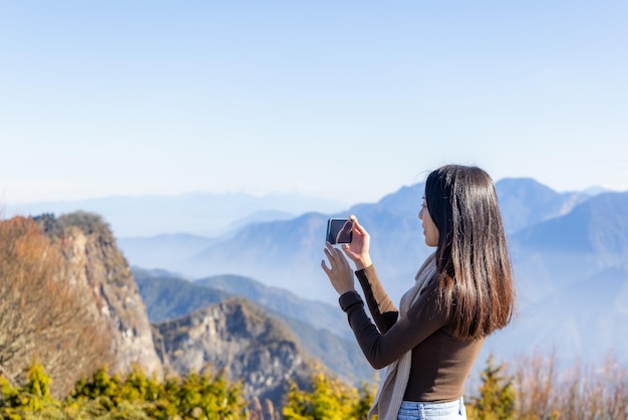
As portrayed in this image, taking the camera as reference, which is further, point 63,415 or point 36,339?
point 36,339

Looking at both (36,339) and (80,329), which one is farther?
(80,329)

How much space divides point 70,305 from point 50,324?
1.49 metres

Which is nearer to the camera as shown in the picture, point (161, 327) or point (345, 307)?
point (345, 307)

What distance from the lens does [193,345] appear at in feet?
250

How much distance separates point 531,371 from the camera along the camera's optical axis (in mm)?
9797

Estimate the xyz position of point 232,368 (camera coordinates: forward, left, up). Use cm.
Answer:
(7725, 1000, -1932)

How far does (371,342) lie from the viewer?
215cm

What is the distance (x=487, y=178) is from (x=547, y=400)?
278 inches

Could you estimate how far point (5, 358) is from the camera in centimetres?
1094

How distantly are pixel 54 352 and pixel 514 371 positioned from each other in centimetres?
1090

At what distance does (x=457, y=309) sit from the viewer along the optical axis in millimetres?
2080

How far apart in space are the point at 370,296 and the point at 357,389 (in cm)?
446

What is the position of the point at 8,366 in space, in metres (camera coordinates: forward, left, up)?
(10.95, 5.30, -2.70)

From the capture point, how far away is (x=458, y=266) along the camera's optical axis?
6.97 feet

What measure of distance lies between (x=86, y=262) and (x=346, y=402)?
5029cm

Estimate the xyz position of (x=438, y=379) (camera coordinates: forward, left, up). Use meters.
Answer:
(2.22, -0.44, -0.59)

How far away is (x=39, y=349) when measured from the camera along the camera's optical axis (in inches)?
534

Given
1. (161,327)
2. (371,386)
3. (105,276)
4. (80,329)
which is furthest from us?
(161,327)

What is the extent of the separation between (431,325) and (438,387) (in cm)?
28

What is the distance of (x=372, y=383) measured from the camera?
6461mm

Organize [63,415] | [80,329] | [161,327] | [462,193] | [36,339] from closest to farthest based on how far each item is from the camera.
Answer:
[462,193], [63,415], [36,339], [80,329], [161,327]

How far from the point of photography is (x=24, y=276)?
14.9 metres
